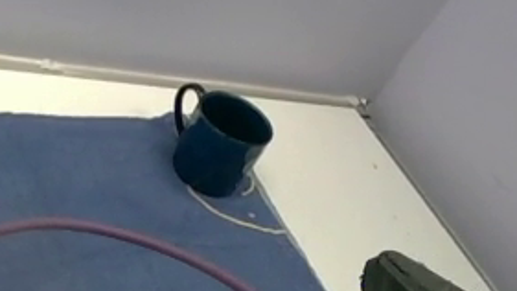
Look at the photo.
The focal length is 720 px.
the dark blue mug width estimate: 8.9 cm
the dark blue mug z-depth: 75.4 cm
